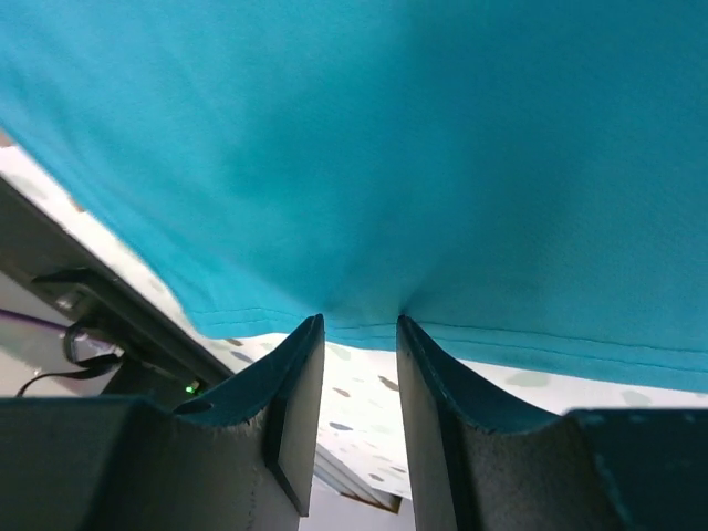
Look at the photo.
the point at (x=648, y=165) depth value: 8 cm
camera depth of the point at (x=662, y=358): 12 cm
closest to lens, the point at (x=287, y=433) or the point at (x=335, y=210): The point at (x=287, y=433)
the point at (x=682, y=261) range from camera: 9 cm
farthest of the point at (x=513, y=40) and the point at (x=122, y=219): The point at (x=122, y=219)
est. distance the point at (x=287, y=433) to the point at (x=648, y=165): 8 cm
